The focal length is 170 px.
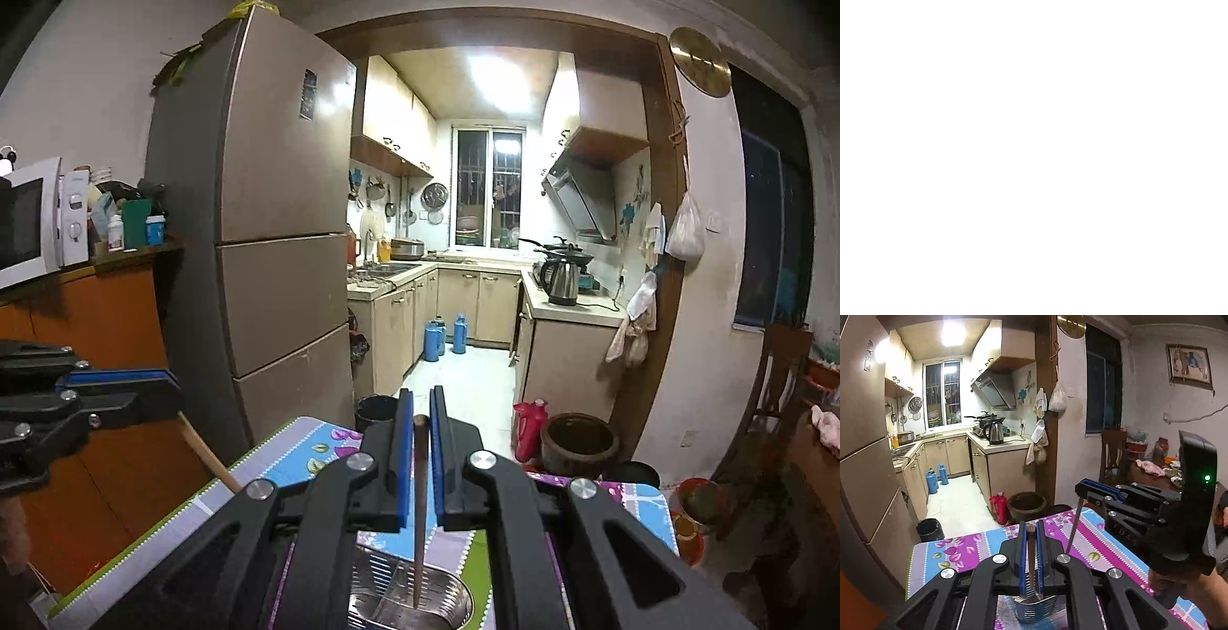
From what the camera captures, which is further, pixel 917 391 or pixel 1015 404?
pixel 917 391

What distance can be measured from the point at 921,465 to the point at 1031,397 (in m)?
1.770

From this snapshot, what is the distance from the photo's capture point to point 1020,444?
5.536 ft

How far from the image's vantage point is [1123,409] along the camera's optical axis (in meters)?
2.027

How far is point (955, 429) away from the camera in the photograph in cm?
289.8

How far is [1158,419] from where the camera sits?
1670 millimetres

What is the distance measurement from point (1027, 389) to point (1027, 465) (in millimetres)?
866

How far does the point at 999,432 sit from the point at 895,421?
213.3 cm

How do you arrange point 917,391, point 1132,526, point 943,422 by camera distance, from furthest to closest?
point 943,422, point 917,391, point 1132,526

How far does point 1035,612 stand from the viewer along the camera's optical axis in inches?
10.13

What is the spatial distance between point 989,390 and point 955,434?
3.182 ft

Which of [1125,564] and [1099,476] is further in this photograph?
[1099,476]

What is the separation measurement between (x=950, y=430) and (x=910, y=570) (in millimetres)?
2900

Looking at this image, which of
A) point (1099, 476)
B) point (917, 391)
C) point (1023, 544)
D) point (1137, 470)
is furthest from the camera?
point (917, 391)

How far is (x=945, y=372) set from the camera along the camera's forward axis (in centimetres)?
257.2

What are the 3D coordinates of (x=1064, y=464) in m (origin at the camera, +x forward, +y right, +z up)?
(1.638, 0.298, 0.077)

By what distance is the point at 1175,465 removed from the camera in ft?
3.845

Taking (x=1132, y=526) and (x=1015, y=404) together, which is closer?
(x=1132, y=526)

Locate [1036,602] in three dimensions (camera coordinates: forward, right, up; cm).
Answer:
(24.8, 0.6, -24.2)

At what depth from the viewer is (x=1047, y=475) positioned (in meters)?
1.729

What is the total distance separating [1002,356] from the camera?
1281 mm

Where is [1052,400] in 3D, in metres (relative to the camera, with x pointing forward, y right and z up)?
(1.323, 0.150, 0.599)

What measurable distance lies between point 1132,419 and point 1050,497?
157.7 cm
